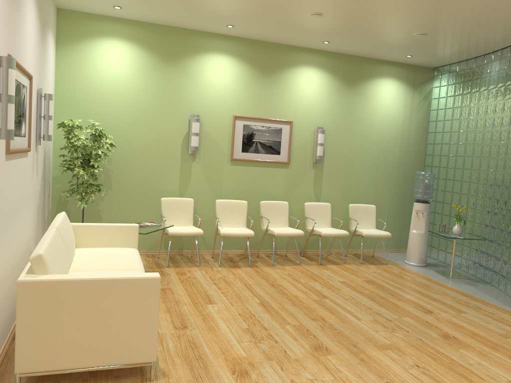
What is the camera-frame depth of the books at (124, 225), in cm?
535.8
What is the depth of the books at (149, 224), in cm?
560.4
